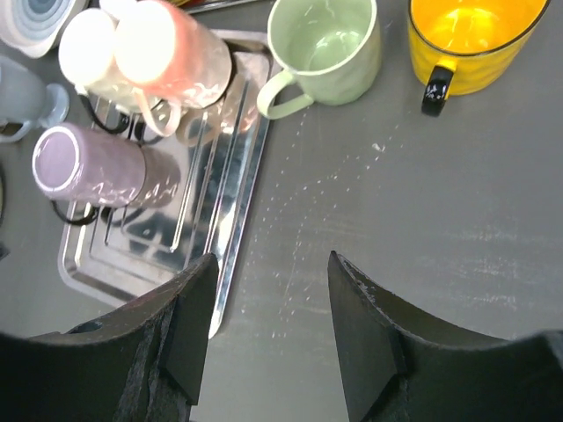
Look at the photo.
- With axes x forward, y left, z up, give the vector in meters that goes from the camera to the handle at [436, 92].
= (0.249, -0.113, 0.088)
